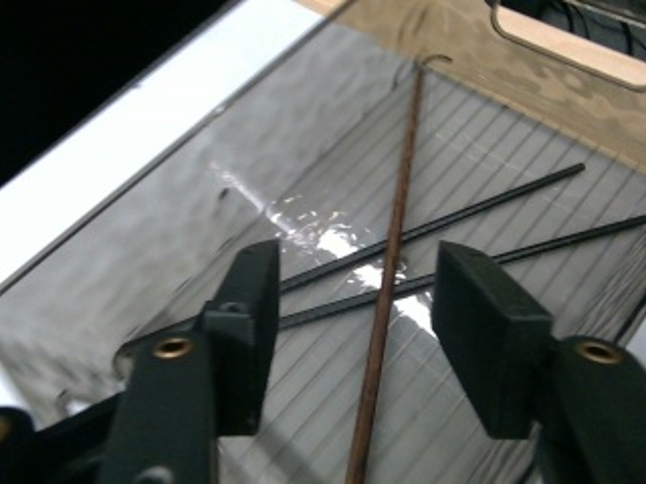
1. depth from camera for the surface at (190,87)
29.0 cm
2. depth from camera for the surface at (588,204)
21.0 cm
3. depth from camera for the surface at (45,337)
16.1 cm
